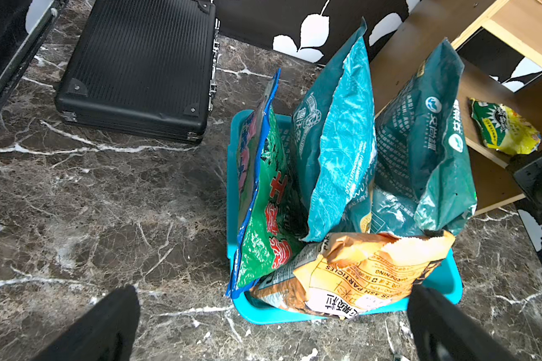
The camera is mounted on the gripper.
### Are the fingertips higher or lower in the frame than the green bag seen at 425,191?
In the frame, the fingertips appear lower than the green bag seen at 425,191.

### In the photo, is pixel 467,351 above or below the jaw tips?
In the photo, pixel 467,351 is below the jaw tips.

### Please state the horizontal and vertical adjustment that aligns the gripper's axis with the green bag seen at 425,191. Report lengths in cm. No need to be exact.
Move the gripper 14 cm right and 6 cm down.

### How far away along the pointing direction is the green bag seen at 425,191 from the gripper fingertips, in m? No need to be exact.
0.15 m or so.

